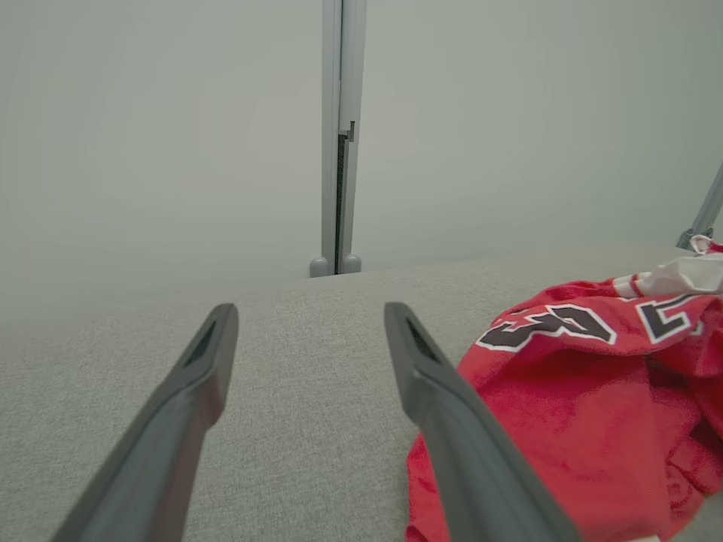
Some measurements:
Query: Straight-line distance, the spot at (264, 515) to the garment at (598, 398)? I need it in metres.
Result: Close to 0.203 m.
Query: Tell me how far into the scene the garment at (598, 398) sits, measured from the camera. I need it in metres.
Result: Approximately 0.225 m.
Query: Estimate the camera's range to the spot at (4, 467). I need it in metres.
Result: That's 0.190 m.
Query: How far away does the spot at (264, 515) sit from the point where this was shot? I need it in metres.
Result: I'd say 0.185 m.
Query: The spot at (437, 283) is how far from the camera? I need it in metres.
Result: Roughly 0.438 m.
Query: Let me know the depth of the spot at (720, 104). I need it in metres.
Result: Maybe 0.922 m.
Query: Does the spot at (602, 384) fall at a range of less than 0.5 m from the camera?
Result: Yes.
